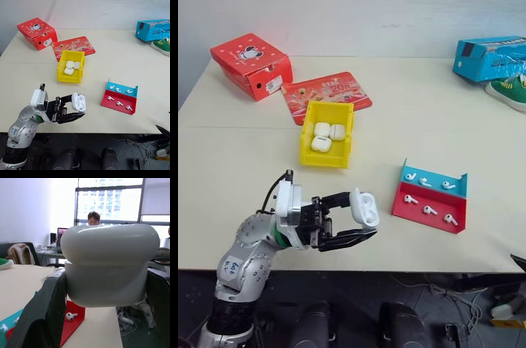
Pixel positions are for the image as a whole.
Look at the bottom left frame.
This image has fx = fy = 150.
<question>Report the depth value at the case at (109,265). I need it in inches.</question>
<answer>Roughly 3.2 inches</answer>
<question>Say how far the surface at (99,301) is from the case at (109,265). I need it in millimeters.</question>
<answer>Roughly 25 millimeters</answer>
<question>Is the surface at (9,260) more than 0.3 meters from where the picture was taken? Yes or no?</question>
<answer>Yes</answer>
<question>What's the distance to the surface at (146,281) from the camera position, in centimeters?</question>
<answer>Roughly 8.9 centimeters</answer>
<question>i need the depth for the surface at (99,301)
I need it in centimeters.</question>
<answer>Roughly 9.1 centimeters</answer>
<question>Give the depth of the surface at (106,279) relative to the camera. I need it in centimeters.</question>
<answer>Roughly 8.7 centimeters</answer>
